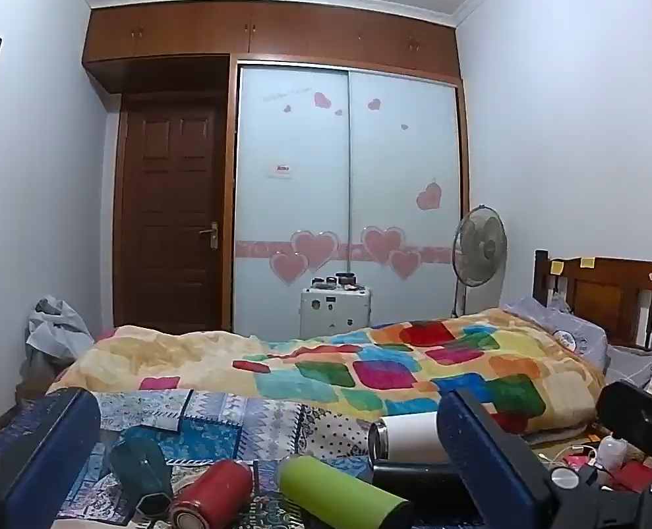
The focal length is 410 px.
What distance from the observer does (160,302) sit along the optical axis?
113.23 inches

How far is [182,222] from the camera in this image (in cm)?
287.8

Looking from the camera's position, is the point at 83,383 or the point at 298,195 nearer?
the point at 83,383

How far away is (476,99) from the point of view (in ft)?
7.844

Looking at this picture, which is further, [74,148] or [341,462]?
[74,148]

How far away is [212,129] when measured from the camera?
288.0cm

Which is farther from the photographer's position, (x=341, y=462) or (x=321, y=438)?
(x=321, y=438)

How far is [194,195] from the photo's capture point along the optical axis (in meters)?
2.883

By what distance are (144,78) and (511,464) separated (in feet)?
10.135

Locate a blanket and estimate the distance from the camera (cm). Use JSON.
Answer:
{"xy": [401, 365], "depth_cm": 111.4}

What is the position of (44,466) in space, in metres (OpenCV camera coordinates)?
(-0.064, 0.048, 0.069)

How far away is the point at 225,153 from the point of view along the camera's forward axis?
2.302 meters

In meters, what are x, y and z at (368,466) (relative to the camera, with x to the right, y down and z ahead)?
(0.071, 0.297, 0.546)

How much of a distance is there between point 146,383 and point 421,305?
79.52 inches

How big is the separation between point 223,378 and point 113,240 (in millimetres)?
2418

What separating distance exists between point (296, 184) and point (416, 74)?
1140 millimetres

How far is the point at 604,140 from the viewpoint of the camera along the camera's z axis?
1.350m

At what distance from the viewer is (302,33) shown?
7.624 ft
